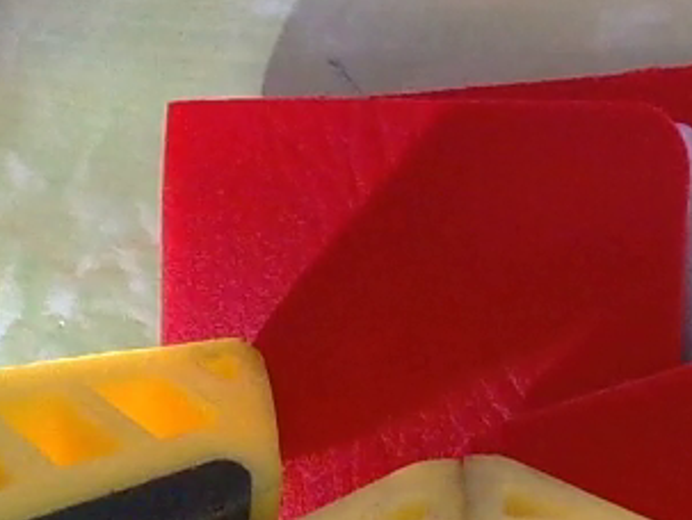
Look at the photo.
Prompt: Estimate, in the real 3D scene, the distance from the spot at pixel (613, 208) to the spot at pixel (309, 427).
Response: 46 millimeters

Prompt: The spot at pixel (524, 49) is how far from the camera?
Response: 111 millimeters

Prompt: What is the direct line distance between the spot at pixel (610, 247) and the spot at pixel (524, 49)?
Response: 33 millimeters

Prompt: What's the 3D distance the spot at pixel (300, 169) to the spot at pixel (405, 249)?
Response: 18 millimeters

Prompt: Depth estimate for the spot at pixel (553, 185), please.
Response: 94 millimeters

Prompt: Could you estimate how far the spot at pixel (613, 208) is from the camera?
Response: 91 millimeters

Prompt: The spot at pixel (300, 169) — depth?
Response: 110 millimeters

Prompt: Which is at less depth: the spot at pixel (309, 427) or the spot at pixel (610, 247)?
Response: the spot at pixel (610, 247)

